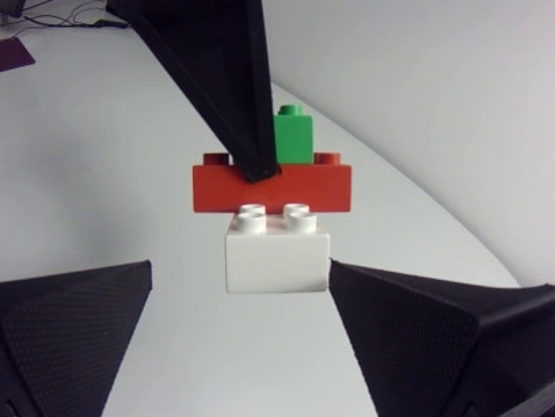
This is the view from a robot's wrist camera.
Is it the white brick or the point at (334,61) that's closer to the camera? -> The white brick is in front.
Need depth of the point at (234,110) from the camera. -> Somewhere near 106 millimeters.
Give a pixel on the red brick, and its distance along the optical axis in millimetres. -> (270,185), 120 millimeters
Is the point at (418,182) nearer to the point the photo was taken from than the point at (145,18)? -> No.
